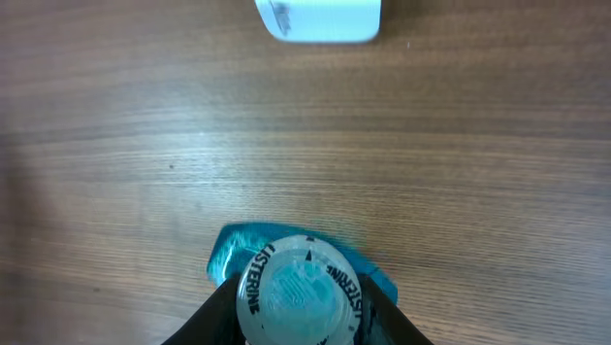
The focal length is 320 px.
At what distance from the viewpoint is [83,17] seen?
323 millimetres

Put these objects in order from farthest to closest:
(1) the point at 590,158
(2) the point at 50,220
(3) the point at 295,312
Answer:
(2) the point at 50,220, (1) the point at 590,158, (3) the point at 295,312

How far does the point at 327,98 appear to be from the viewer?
0.261 metres

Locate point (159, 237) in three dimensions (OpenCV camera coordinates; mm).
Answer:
(-135, 60, 288)

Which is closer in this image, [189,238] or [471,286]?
[471,286]

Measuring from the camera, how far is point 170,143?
291mm

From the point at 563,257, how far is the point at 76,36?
47.8 cm

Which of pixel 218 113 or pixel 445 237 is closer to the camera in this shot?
pixel 445 237

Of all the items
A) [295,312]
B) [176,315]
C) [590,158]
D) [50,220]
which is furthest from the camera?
[50,220]

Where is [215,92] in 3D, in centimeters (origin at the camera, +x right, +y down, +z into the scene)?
(-8.2, -7.2, 28.4)

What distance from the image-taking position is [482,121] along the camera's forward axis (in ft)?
0.771

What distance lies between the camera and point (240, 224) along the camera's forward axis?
0.272 m

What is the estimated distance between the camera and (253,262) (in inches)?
3.08

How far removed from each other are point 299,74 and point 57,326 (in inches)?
13.41

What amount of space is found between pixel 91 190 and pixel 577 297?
1.363 ft

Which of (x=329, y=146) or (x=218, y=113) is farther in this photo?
(x=218, y=113)

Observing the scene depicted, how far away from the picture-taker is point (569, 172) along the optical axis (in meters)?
0.221

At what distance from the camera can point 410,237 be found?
241mm

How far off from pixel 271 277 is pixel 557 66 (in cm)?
26.2

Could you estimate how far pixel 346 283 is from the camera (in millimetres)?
78

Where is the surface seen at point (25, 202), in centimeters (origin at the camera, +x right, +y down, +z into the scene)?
(-29.6, 3.2, 32.6)

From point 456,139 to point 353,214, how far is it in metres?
0.096

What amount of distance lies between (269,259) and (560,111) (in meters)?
0.249
